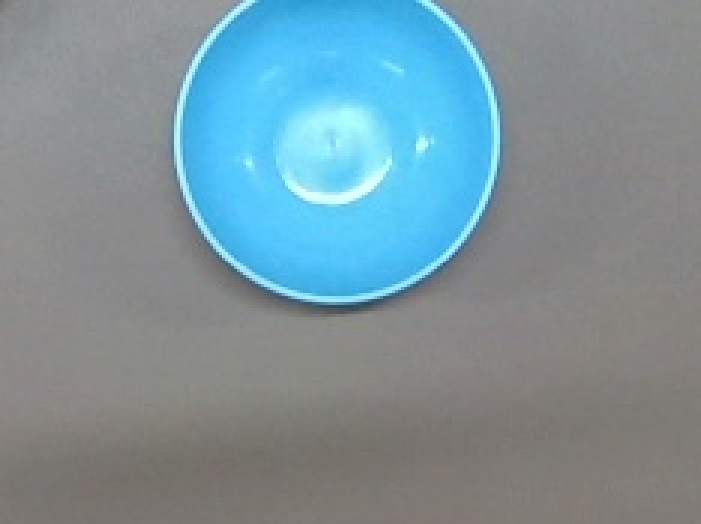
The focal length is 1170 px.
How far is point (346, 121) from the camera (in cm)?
50.9
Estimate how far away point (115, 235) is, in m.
0.532
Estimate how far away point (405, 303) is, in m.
0.536
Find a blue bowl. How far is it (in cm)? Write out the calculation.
Position in the image: (337, 121)
Endpoints: (175, 139), (498, 139)
Size in pixels = 498 - 175 = 323 px
Physical size ≈ 13.4 cm
Depth = focal length · physical size / size in pixels = 1170 · 13.4 / 323 = 48.5 cm
